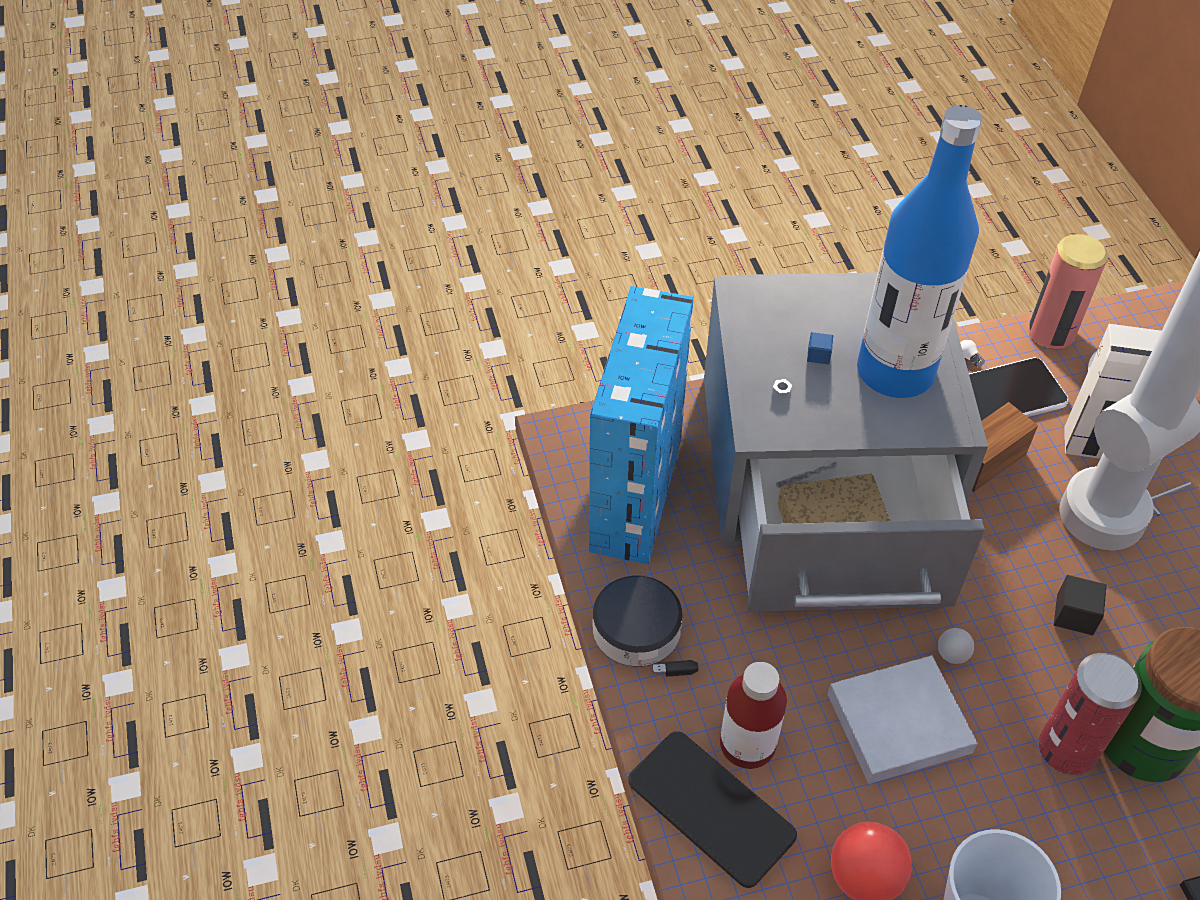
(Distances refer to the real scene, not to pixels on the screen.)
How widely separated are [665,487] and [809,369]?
0.191 meters

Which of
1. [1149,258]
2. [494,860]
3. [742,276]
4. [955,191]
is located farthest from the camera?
[1149,258]

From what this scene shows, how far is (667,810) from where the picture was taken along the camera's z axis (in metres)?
1.216

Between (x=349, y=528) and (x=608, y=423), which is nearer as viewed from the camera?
(x=608, y=423)

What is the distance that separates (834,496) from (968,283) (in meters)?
1.281

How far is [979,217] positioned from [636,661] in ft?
5.383

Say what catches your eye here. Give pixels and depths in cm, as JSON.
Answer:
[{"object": "nut", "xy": [782, 385], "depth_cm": 132.2}, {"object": "bulb", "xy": [972, 353], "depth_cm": 154.6}]

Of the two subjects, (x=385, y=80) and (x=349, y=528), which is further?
(x=385, y=80)

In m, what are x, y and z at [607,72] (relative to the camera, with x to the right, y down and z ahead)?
(0.016, -0.793, 2.912)

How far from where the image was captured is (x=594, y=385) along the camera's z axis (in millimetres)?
2373

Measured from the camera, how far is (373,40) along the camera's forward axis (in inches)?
117.05

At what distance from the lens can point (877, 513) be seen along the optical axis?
1.371 m

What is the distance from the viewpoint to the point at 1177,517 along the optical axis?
142.8cm

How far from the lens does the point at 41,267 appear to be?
2537 mm

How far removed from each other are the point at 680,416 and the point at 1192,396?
1.586 ft

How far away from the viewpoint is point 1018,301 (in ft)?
8.225

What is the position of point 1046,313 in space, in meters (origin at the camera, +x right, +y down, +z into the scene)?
(0.495, -0.151, 1.537)

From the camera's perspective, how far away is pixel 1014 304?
2.502m
